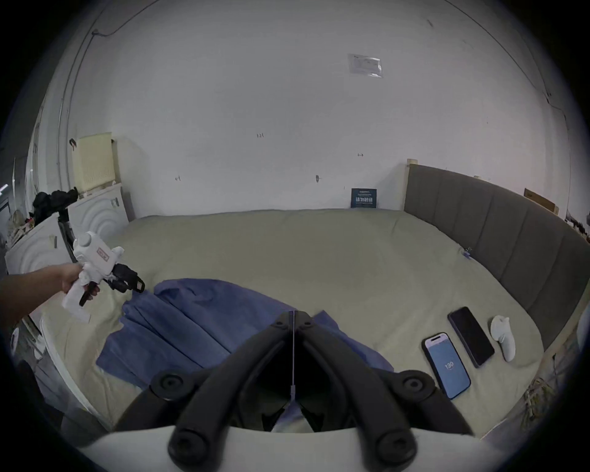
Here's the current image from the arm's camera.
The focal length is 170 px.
**Question:** Which object lies further away from the lens, point (336, 230) or point (405, 189)?
**Answer:** Between point (405, 189) and point (336, 230), the one that lies farther from the camera is point (405, 189).

**Question:** In terms of distance to the camera, which is greater: point (143, 268) or point (400, 147)?
**Answer:** As for point (143, 268) and point (400, 147), the farther away is point (400, 147).

**Question:** Please give distance of point (308, 256) from point (143, 268).
**Answer:** The Euclidean distance from point (308, 256) to point (143, 268) measures 23.9 in.

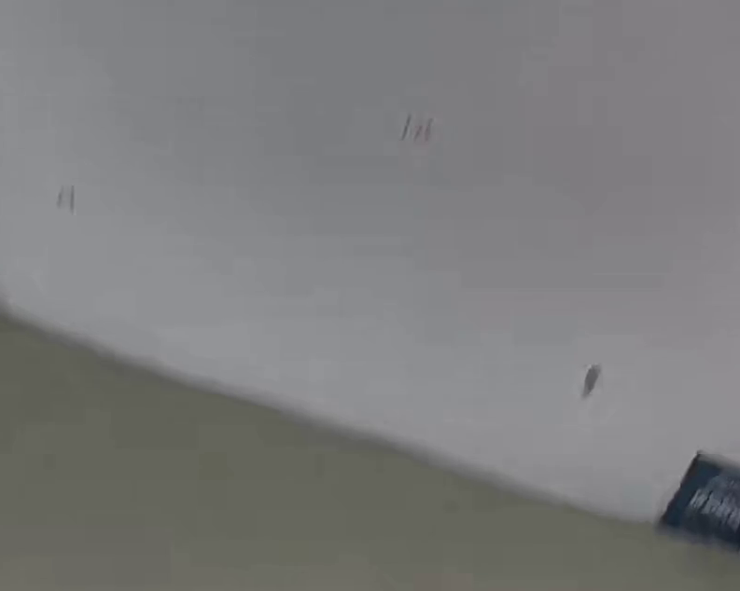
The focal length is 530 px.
**Question:** Which object lies further away from the lens, point (314, 320) or point (272, 504)?
**Answer:** Between point (272, 504) and point (314, 320), the one that lies farther from the camera is point (314, 320).

**Question:** Please give distance of point (427, 125) from point (74, 100).
**Answer:** The Euclidean distance from point (427, 125) to point (74, 100) measures 25.1 in.

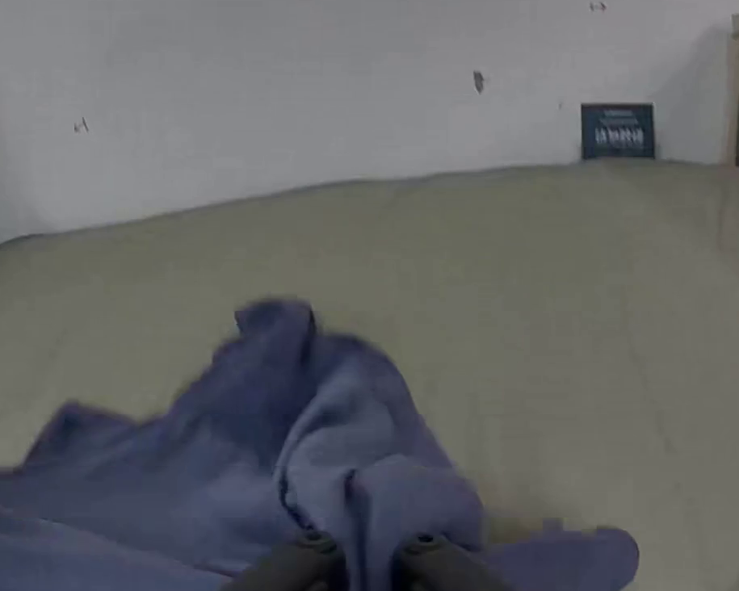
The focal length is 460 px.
**Question:** Which object lies further away from the lens, point (403, 188) or point (642, 262)?
**Answer:** Between point (642, 262) and point (403, 188), the one that lies farther from the camera is point (403, 188).

**Question:** Please give distance of point (553, 285) from point (132, 312).
**Answer:** The Euclidean distance from point (553, 285) to point (132, 312) measures 20.5 in.

